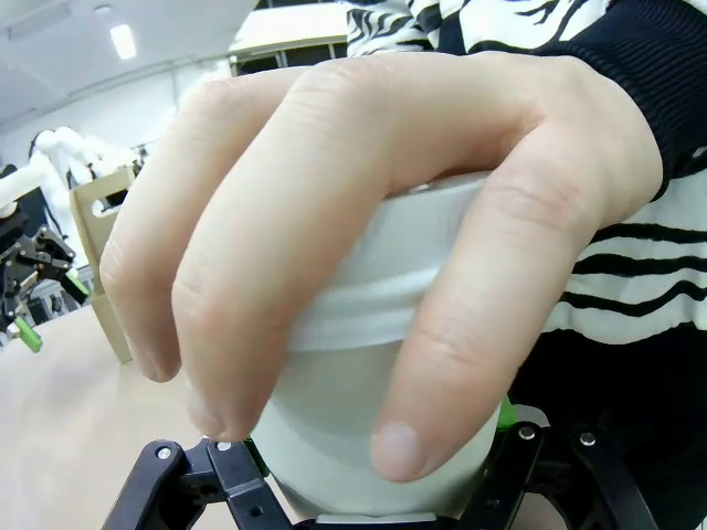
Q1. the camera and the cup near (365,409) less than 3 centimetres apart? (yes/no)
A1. No

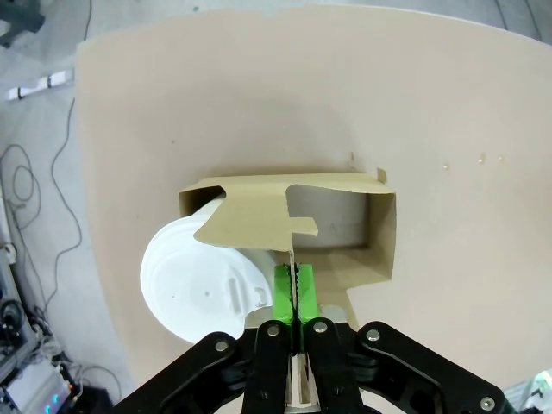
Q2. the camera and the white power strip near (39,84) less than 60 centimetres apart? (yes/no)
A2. No

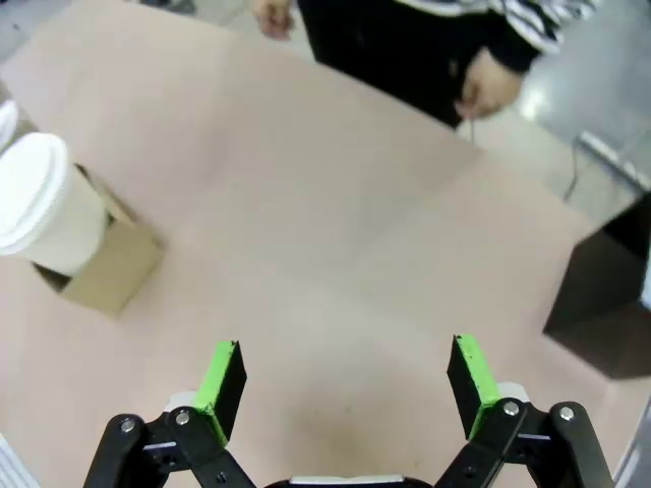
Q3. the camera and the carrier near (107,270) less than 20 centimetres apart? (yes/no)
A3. No

